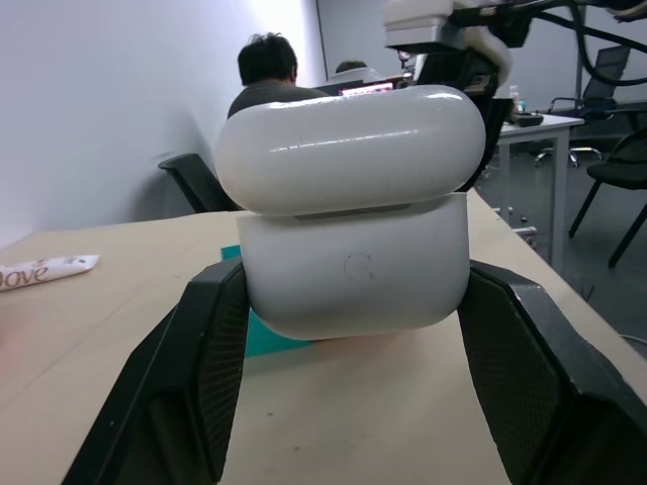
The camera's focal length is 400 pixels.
The case at (348, 231) — depth in mm? 84 millimetres
In the actual world, the spot at pixel (239, 185) is how far from the case at (348, 231) in mm? 25 millimetres
depth of the spot at pixel (354, 245)
[mm] 84 millimetres
Can you tell how far the spot at pixel (239, 185) is from the camera in mm? 81 millimetres
Which one is deeper in the image, the spot at pixel (390, 470) or the spot at pixel (463, 239)? the spot at pixel (390, 470)
